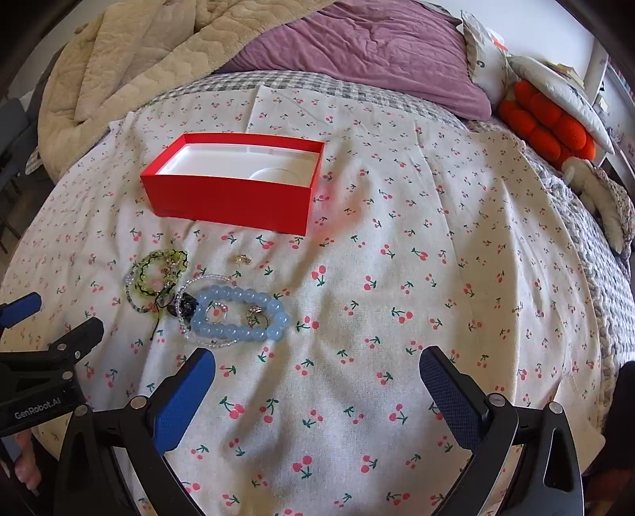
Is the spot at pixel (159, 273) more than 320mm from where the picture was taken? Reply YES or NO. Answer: NO
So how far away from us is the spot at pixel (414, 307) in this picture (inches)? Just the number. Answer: 7.9
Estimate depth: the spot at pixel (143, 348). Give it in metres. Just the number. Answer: 0.156
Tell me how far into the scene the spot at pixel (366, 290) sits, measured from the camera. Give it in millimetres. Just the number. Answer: 206
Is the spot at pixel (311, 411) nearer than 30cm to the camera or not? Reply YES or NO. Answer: YES
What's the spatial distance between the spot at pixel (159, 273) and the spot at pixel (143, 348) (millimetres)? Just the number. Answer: 73
